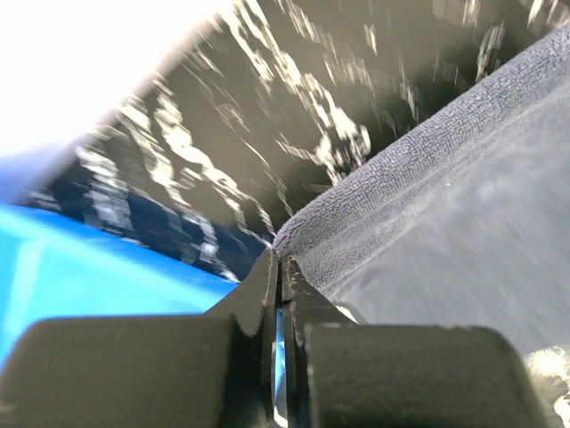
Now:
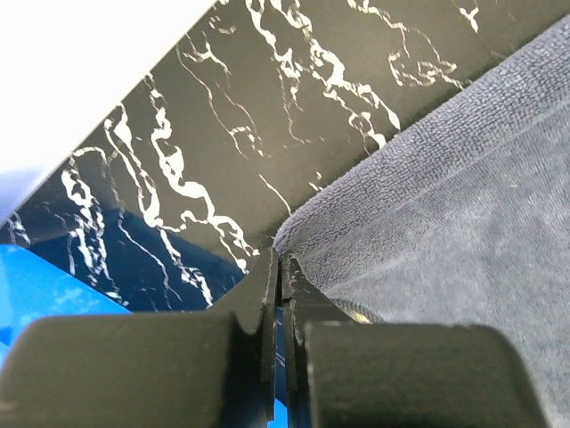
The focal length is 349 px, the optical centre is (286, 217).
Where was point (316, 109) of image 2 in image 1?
[283, 99]
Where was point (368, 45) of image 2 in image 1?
[314, 59]
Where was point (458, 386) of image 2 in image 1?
on the gripper
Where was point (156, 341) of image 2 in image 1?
on the gripper
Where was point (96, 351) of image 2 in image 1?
on the gripper
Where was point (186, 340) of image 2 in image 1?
on the gripper
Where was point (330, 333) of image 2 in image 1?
on the gripper
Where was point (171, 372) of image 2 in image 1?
on the gripper
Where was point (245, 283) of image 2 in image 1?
on the gripper
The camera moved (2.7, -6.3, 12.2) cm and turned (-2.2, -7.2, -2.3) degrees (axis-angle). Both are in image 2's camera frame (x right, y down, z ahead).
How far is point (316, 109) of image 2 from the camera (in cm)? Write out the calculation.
Same point in image 1: (283, 99)
Lens distortion: small
With the camera's turn undone = (283, 99) rotated by (2.2, 7.2, 2.3) degrees = (332, 84)
Disparity in y = 84 - 109 = -25 px
Pixels from centre = 84 - 217 = -133 px
Depth = (focal length × move down - pixels from centre × move ahead) / disparity = (349 × (-6.3) - (-133) × 12.2) / (-25) = (-2198.7 - (-1622.6)) / (-25) = -576.1 / (-25) = 23.0 cm
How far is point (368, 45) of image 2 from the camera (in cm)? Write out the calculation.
Same point in image 1: (314, 59)
Lens distortion: small
With the camera's turn undone = (314, 59) rotated by (2.2, 7.2, 2.3) degrees = (367, 41)
Disparity in y = 41 - 45 = -4 px, too small to triangulate
Depth ≈ 21.9 cm
